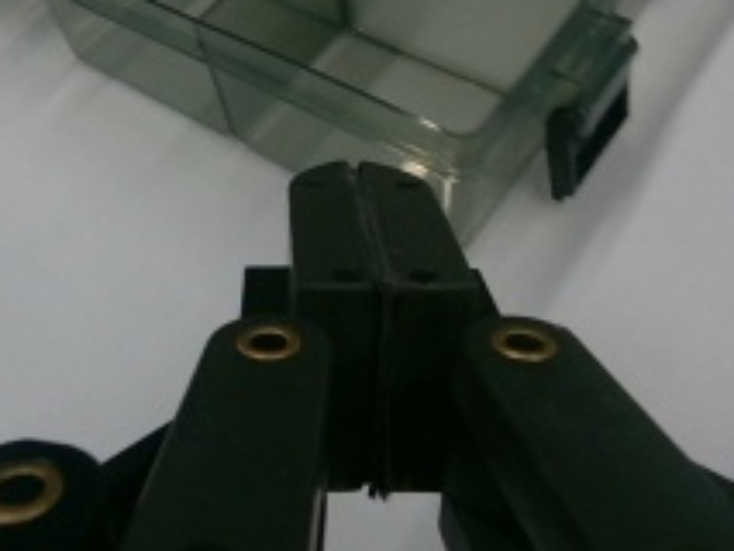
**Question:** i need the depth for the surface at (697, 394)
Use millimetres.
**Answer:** 145

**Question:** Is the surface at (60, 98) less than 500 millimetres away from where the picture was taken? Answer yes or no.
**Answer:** Yes

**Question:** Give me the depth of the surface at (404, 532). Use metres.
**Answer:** 0.135

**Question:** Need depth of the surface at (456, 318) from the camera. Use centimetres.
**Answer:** 8.5

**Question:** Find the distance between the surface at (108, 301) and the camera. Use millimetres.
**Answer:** 164

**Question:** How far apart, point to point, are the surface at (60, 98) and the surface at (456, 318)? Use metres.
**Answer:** 0.156

